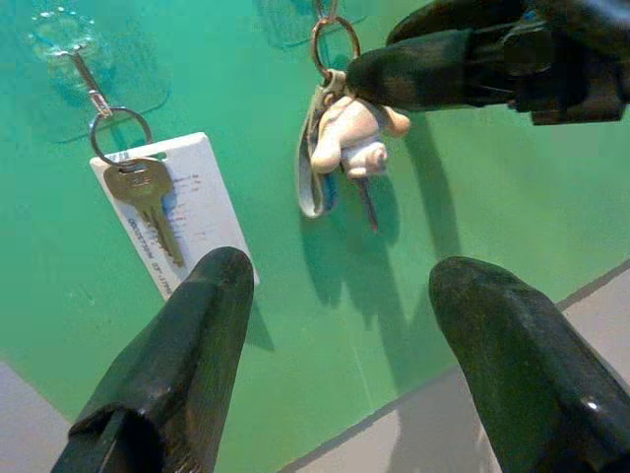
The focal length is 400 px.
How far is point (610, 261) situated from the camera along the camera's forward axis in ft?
1.186

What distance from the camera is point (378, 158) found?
0.566ft

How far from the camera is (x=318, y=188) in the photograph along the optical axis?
192 millimetres

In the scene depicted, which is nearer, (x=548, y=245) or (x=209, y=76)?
(x=209, y=76)

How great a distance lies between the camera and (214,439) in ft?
0.238

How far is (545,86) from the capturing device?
0.369 feet

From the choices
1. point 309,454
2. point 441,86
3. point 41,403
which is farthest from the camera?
point 309,454

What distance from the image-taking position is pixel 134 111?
15.5cm

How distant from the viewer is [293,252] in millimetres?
210

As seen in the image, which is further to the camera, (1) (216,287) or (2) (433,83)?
(2) (433,83)

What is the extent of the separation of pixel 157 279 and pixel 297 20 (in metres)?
0.126

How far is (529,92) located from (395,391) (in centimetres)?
24.7

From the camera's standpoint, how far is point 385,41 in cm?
18.4

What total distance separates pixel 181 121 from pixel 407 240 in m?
0.143

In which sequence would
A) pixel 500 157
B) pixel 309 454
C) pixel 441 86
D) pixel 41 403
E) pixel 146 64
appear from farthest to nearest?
pixel 309 454
pixel 500 157
pixel 41 403
pixel 146 64
pixel 441 86

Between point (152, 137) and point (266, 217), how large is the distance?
2.44 inches

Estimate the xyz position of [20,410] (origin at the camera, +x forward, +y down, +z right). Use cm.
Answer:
(19.2, 8.4, -14.2)

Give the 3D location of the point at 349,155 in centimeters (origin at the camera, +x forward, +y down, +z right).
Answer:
(17.3, -3.4, 1.4)

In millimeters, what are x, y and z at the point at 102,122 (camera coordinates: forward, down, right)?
(152, -42, -82)

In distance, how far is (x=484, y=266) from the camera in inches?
3.56

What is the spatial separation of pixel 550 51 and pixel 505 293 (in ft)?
0.222

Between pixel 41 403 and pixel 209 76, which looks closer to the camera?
pixel 209 76

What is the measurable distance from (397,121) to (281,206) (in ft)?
0.219
